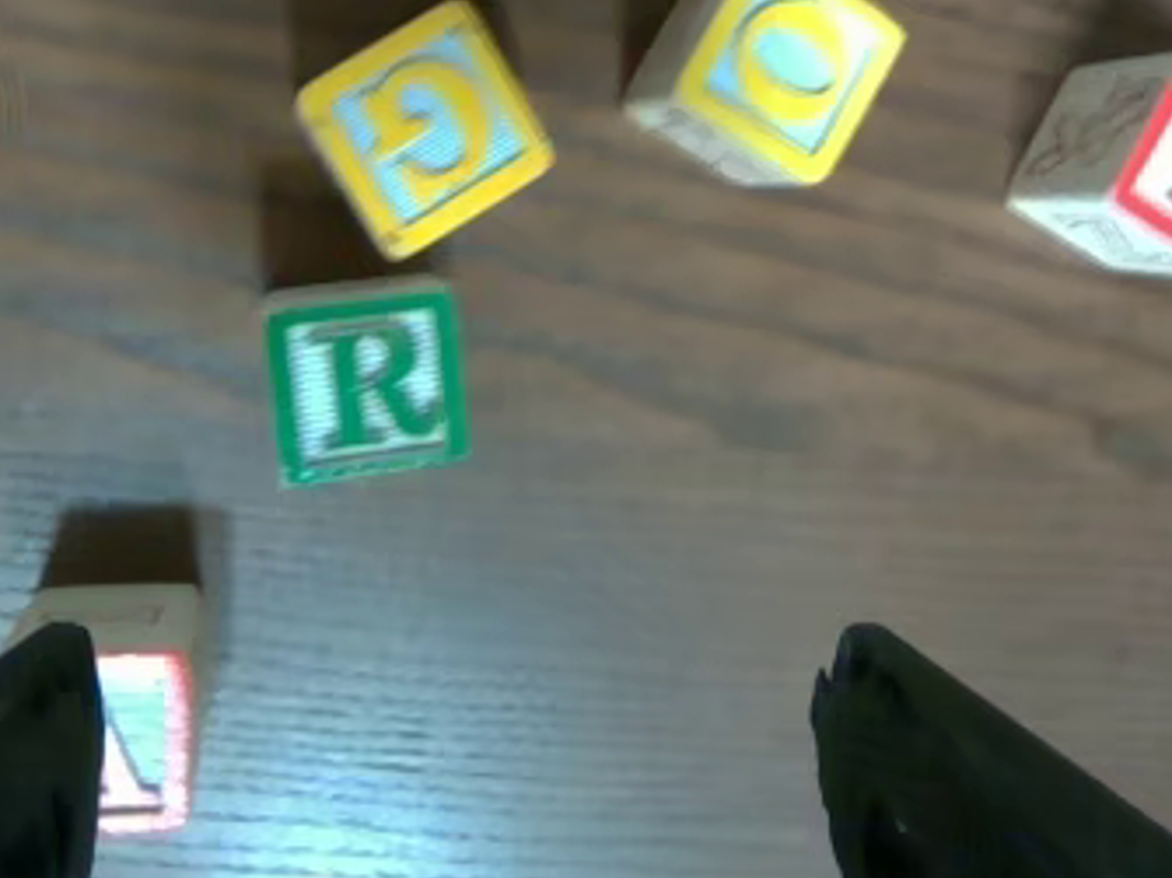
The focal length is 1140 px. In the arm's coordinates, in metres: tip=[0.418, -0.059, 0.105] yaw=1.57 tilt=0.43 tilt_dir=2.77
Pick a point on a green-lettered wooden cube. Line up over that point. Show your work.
Green-lettered wooden cube: pixel (362, 341)
Going straight down, the gripper lands at: (356, 473)
Offset right in the image: about 0.000 m
Offset up in the image: about 0.021 m
Image right, in the arm's axes = (cos(yaw), sin(yaw)) = (cos(1.57), sin(1.57)) = (0.001, 1.000)
Image up, in the arm's axes = (-sin(yaw), cos(yaw)) = (-1.000, 0.001)
Move = offset right * image right + offset up * image up = 0.000 * (0.001, 1.000) + 0.021 * (-1.000, 0.001) = (-0.021, 0.000) m
New position = tip + move = (0.418, -0.059) + (-0.021, 0.000) = (0.397, -0.059) m
Distance to move = sqrt((-0.021)^2 + 0.000^2) = 0.021 m
Lined up already (within 0.02 m)? 0.021 >= 0.02, so no
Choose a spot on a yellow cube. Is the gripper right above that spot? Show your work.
Yellow cube: pixel (418, 113)
Going straight down, the gripper lands at: (356, 473)
Offset right in the image: about 0.008 m
Offset up in the image: about 0.056 m
Image right, in the arm's axes = (cos(yaw), sin(yaw)) = (cos(1.57), sin(1.57)) = (0.001, 1.000)
Image up, in the arm's axes = (-sin(yaw), cos(yaw)) = (-1.000, 0.001)
Move = offset right * image right + offset up * image up = 0.008 * (0.001, 1.000) + 0.056 * (-1.000, 0.001) = (-0.056, 0.008) m
New position = tip + move = (0.418, -0.059) + (-0.056, 0.008) = (0.362, -0.051) m
Distance to move = sqrt((-0.056)^2 + 0.008^2) = 0.057 m
Lined up (within 0.02 m)? 0.057 >= 0.02, so no
